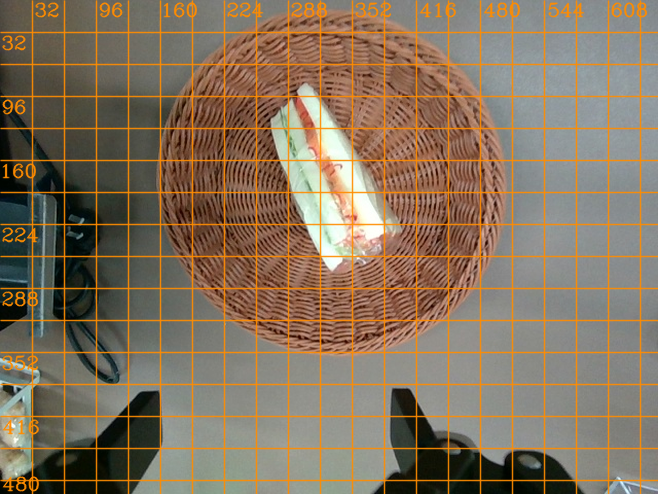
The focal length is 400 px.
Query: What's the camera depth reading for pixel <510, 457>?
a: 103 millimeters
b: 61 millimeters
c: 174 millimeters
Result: a
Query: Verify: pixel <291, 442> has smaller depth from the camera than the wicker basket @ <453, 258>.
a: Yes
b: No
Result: b
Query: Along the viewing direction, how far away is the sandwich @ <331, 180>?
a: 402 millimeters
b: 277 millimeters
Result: b
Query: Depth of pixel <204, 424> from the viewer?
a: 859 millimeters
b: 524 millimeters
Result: b
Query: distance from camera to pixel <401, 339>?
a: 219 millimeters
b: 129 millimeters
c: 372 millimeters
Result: c
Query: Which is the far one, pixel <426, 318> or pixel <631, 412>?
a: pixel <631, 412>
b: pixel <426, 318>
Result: a
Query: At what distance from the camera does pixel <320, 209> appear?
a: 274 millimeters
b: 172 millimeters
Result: a
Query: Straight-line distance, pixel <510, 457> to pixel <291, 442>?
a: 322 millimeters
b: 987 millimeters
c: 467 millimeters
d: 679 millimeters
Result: c
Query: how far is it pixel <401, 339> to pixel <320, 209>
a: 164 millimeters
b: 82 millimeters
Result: a
